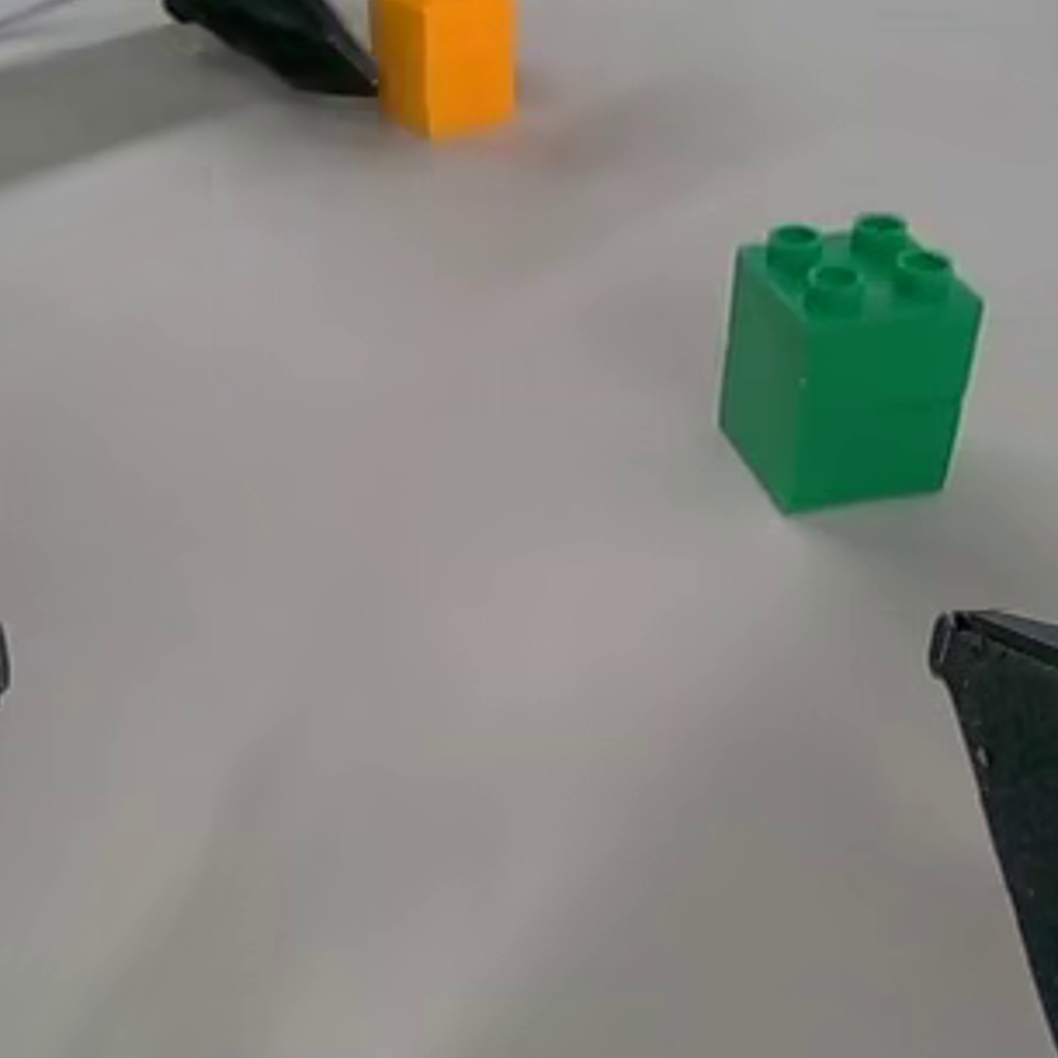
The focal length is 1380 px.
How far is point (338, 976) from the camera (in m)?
0.180
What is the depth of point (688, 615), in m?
0.235
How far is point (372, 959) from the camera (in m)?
0.182
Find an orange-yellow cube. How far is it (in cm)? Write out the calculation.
Location: (445, 26)
Opposite edges: (376, 46), (515, 46)
Apparent span = 515 − 376 = 139 px
Real span ≈ 4.0 cm
Distance = focal length × real span ÷ apparent span = 1380 × 4.0 ÷ 139 = 39.7 cm
